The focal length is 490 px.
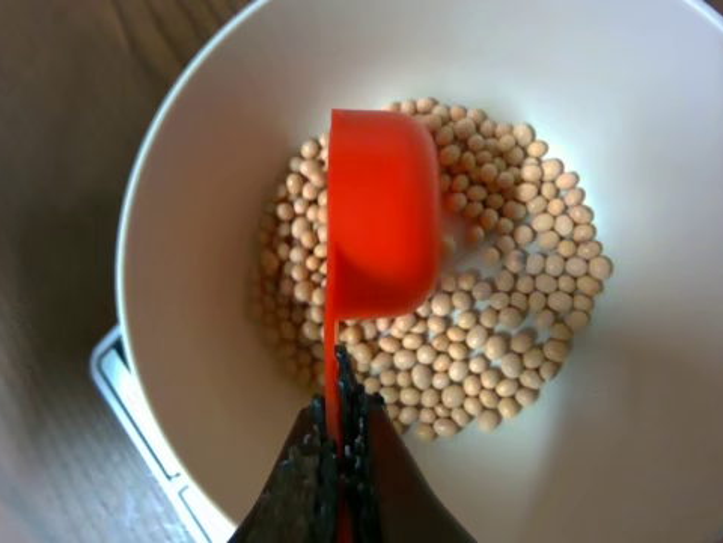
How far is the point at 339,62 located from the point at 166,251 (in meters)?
0.081

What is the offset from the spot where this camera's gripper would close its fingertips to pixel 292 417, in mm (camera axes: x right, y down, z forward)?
(-17, 15, 70)

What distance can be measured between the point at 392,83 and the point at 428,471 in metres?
0.131

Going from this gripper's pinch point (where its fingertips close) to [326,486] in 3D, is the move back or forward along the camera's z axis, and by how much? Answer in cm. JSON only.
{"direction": "back", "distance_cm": 2.5}

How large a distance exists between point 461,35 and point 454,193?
0.050 meters

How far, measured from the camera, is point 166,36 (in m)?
0.255

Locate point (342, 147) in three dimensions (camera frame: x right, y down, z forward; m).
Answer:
(-0.005, -0.031, 0.120)

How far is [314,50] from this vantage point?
15.0 centimetres

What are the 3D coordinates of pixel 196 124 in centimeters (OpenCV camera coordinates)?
(-4.9, -4.4, 14.1)

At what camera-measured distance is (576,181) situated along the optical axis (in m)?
0.169

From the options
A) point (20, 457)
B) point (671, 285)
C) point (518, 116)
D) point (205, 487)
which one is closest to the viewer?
point (205, 487)

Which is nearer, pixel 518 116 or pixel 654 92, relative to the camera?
pixel 654 92

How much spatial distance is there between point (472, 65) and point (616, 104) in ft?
0.145

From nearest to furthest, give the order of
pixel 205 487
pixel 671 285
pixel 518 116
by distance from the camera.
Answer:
pixel 205 487, pixel 671 285, pixel 518 116

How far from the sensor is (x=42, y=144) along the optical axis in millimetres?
261

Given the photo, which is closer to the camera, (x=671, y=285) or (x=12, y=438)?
(x=671, y=285)

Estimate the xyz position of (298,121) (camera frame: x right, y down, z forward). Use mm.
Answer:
(-22, -52, 169)

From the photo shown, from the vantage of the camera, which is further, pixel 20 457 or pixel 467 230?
pixel 20 457

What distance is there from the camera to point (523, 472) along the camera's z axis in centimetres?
15.0

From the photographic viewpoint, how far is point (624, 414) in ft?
0.467

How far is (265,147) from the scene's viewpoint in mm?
166

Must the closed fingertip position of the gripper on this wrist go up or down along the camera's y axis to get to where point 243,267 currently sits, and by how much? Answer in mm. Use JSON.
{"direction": "up", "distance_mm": 36}

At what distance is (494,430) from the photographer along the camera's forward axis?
0.170 meters

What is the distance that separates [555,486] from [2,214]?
299 mm

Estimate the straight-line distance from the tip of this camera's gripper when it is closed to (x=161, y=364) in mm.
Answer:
64

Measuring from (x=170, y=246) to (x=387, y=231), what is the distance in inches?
2.79

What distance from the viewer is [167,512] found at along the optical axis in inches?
9.01
